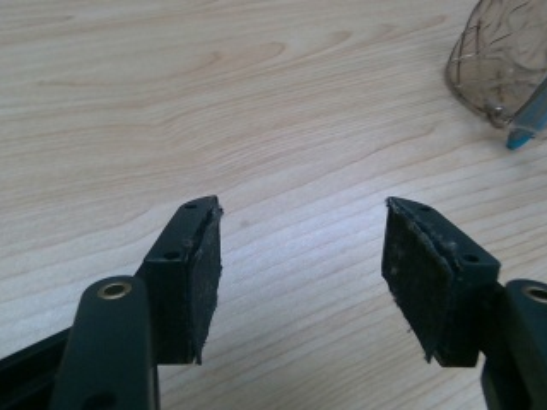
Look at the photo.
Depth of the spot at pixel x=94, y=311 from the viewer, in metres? 0.061
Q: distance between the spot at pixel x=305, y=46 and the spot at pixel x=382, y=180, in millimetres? 108
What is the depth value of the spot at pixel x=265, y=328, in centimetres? 13.8
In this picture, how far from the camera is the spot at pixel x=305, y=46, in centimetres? 23.6
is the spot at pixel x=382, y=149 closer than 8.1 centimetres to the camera No.
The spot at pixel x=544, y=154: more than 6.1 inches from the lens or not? Yes.
